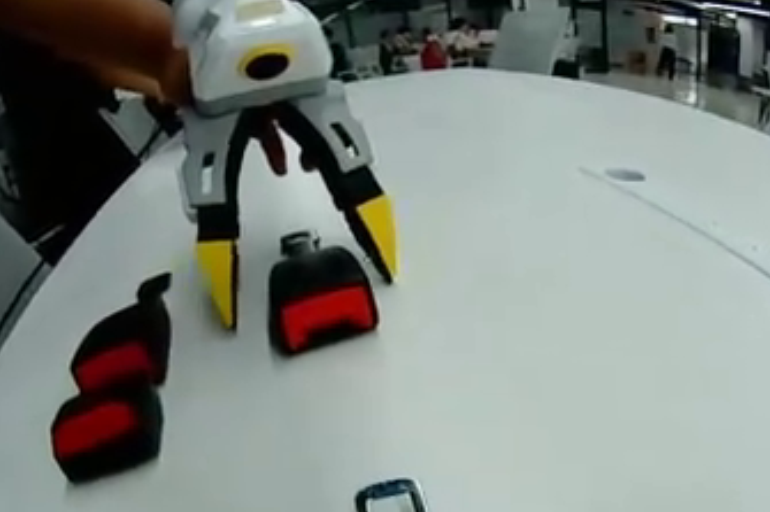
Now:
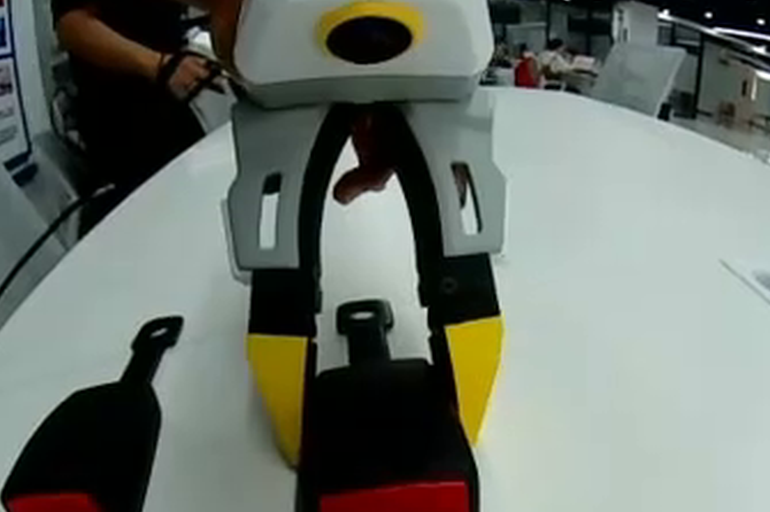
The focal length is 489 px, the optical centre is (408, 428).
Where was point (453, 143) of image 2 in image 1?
[328, 114]
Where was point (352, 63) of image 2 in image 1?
[259, 80]
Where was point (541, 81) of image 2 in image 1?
[448, 61]
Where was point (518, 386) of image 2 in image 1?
[406, 256]
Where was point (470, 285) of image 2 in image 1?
[362, 185]
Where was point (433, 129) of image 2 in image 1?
[314, 110]
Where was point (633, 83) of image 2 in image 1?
[531, 47]
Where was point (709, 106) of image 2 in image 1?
[619, 57]
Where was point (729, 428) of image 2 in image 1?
[563, 253]
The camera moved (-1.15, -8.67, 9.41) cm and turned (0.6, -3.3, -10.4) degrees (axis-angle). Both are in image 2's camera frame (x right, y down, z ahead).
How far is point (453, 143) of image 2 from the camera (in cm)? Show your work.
Same point in image 1: (328, 114)
Lens distortion: too large to triangulate
Depth ≈ 14.8 cm
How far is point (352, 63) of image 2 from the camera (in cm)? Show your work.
Same point in image 1: (259, 80)
Lens distortion: too large to triangulate
Depth ≈ 10.0 cm
